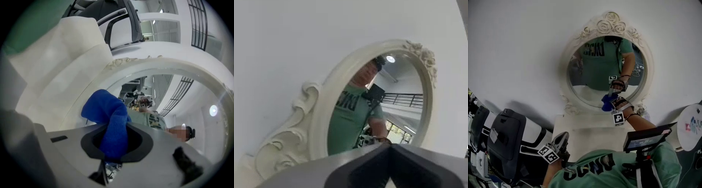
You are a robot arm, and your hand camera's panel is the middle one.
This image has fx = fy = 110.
> What's the camera depth reading for the spot at (329,10)?
approximately 33.2 cm
> What's the camera depth reading for the spot at (415,18)?
approximately 46.4 cm
> What's the camera depth reading for the spot at (310,38)?
approximately 32.6 cm
> What's the camera depth reading for the spot at (318,114)?
approximately 31.2 cm
> What's the camera depth reading for the spot at (434,5)?
approximately 54.3 cm
> What's the camera depth reading for the spot at (353,161)?
approximately 8.1 cm
> Guess how far the spot at (298,65) is from the lens.
approximately 32.3 cm
